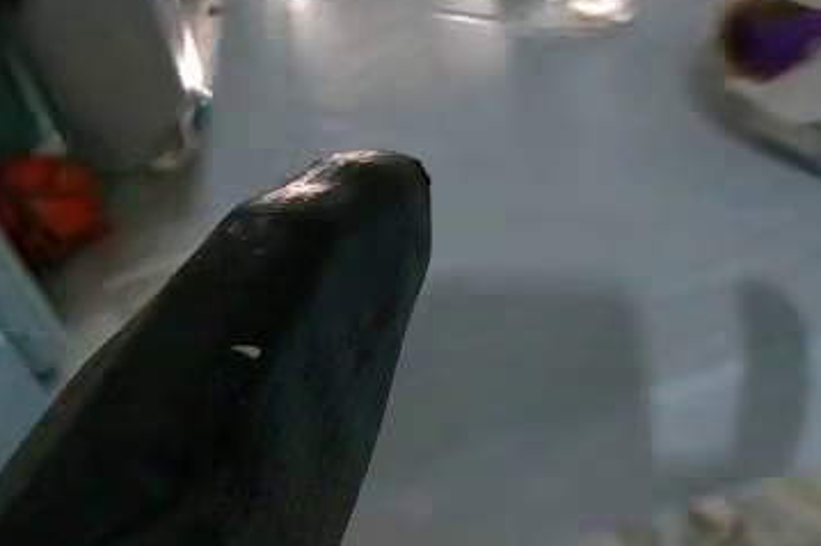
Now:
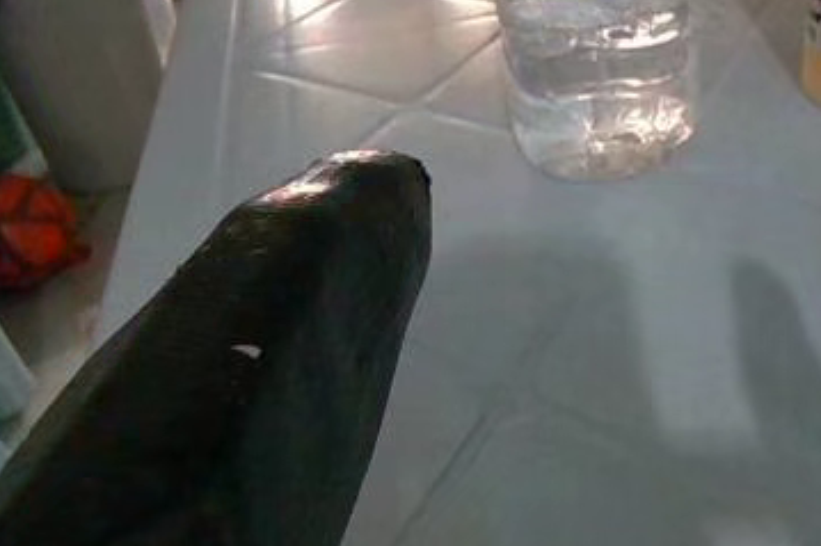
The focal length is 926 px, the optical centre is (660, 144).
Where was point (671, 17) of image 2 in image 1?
out of view
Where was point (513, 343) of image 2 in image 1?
[503, 138]
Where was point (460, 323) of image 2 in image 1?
[466, 129]
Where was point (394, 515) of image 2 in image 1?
hidden
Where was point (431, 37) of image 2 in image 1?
out of view
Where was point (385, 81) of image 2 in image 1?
out of view
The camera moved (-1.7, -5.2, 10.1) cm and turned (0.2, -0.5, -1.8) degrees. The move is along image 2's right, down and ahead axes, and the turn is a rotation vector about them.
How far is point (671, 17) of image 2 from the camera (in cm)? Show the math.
In image 1: out of view, so can't triangulate
Depth by eye ≈ 28.0 cm
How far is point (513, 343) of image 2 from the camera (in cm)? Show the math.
In image 1: (503, 138)
Lens distortion: small
Without the rotation = (503, 138) rotated by (-0.2, 0.5, 1.8) degrees = (512, 136)
Shift in y = 136 - 343 = -207 px
Pixels from centre = 136 - 144 = -8 px
Depth = (focal length · move down - pixels from centre · move ahead) / shift = (926 · (-5.2) - (-8) · 10.1) / (-207) = (-4815.2 - (-80.8)) / (-207) = -4734.4 / (-207) = 22.9 cm
